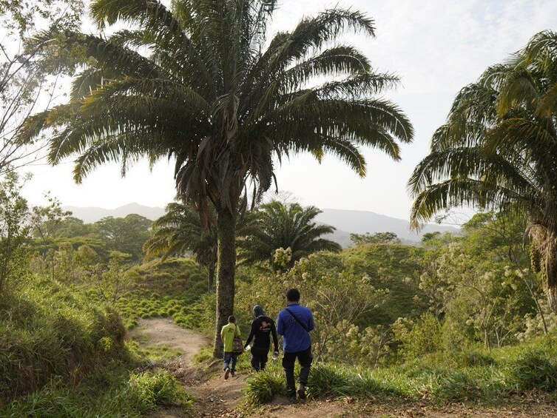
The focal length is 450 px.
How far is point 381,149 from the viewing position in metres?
12.5

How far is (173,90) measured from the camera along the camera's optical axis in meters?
10.00

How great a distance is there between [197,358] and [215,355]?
251cm

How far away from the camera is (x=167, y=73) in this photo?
11.5 meters

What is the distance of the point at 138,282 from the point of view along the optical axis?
33.9 m

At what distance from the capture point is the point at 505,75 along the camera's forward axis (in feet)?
33.1

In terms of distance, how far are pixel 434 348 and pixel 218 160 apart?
12340 millimetres

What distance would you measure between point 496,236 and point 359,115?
1716 centimetres

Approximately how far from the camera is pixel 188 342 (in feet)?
70.1

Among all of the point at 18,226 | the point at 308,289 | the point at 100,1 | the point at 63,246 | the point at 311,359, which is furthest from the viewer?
the point at 63,246

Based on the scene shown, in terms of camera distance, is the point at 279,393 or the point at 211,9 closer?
the point at 279,393

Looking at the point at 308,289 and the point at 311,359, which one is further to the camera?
the point at 308,289

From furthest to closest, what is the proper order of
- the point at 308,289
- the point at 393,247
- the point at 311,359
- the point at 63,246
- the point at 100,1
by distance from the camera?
the point at 393,247, the point at 63,246, the point at 308,289, the point at 100,1, the point at 311,359

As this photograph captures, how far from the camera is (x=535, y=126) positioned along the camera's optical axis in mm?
9321

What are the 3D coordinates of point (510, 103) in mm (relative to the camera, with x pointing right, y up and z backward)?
(4794, 2183, -9168)

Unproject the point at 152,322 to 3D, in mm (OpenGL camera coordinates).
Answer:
(-7408, -6672, -26555)

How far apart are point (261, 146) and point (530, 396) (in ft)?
24.3

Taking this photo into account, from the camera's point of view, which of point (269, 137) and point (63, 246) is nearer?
point (269, 137)

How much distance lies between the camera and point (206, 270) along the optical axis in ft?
128

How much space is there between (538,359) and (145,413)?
18.5 ft

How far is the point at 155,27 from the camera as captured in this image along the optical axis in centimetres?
1065

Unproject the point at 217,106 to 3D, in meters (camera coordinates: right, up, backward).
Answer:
(-1.43, 2.40, -10.49)

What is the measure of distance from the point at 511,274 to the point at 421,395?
11.0 m
